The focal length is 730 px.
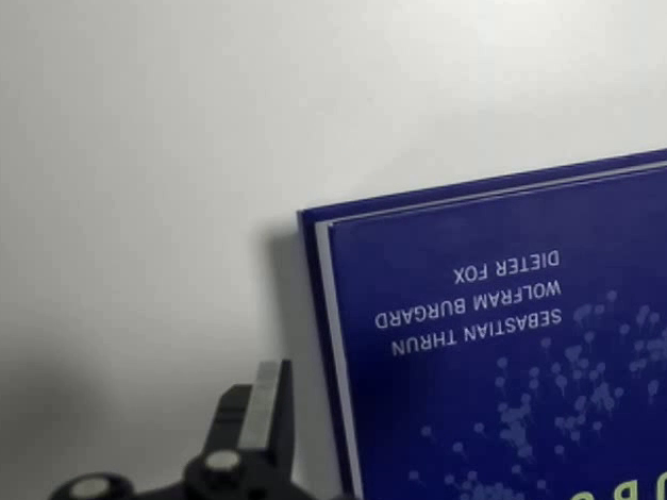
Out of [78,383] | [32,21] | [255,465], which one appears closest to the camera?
[255,465]

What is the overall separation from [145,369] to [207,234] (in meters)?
0.052

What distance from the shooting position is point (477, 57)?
25.3 centimetres

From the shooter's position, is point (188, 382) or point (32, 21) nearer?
point (32, 21)

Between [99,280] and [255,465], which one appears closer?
[255,465]

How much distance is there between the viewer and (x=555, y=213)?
0.755 ft

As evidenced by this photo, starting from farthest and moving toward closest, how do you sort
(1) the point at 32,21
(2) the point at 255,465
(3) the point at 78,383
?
1. (3) the point at 78,383
2. (1) the point at 32,21
3. (2) the point at 255,465

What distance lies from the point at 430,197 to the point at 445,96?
0.113 feet

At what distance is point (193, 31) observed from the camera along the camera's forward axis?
234mm

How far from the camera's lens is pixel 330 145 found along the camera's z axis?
248mm

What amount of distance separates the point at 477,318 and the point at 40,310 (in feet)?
0.466

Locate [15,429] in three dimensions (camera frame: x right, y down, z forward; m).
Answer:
(-0.108, 0.061, 0.245)

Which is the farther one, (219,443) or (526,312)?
(526,312)

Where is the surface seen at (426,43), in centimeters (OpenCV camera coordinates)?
(3.1, -6.9, 24.8)

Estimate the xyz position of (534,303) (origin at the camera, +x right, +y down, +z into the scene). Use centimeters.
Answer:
(6.5, 1.8, 23.5)

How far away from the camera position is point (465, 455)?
241 mm

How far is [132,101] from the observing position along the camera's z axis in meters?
0.234

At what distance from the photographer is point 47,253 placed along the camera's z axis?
237 mm

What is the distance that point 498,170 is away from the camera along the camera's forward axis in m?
0.261

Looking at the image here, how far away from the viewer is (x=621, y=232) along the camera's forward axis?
0.236m

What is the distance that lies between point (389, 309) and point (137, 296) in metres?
0.085

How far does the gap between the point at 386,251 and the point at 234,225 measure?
0.056 metres

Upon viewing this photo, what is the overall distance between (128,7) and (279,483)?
0.564 ft
